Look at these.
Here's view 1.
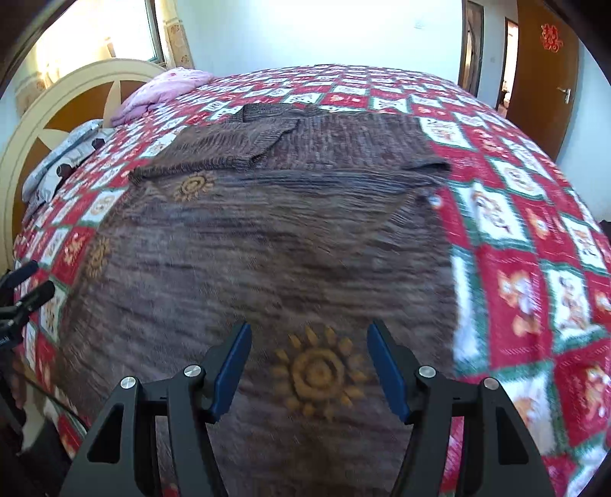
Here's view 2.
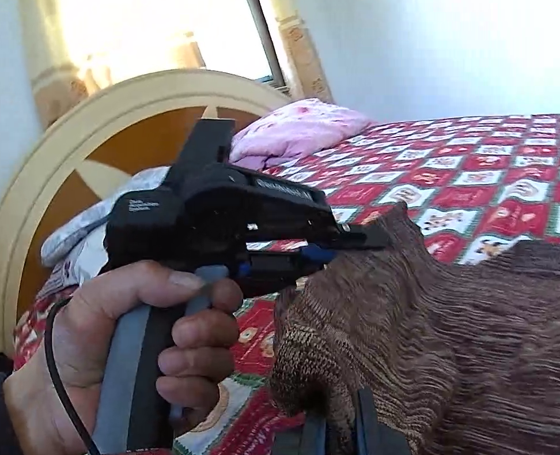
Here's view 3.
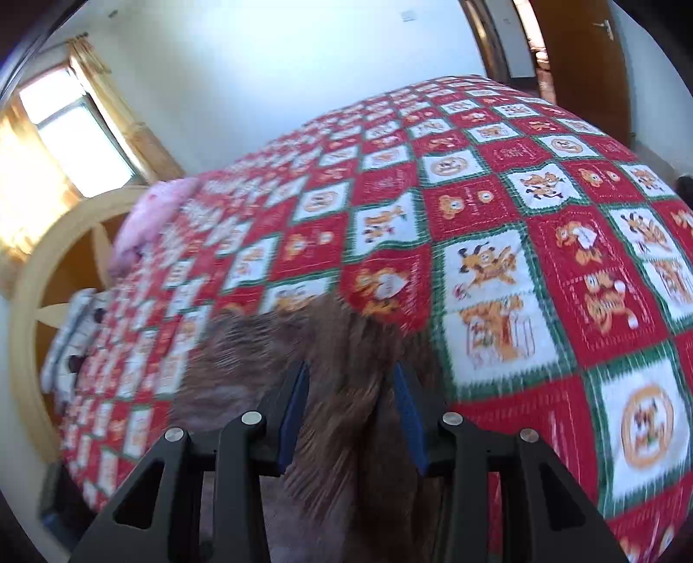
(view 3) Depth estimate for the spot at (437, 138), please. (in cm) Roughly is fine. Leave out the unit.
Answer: 37
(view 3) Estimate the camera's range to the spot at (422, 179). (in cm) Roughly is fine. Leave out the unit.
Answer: 30
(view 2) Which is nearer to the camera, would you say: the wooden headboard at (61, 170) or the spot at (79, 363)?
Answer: spot at (79, 363)
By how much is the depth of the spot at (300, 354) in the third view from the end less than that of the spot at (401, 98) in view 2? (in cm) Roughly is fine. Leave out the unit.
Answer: 199
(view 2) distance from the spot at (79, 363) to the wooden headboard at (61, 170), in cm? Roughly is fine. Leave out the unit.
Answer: 115
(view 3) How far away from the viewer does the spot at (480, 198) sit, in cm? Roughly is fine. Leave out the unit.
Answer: 24
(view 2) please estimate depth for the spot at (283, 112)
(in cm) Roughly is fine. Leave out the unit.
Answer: 143
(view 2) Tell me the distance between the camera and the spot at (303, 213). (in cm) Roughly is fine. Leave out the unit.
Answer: 20
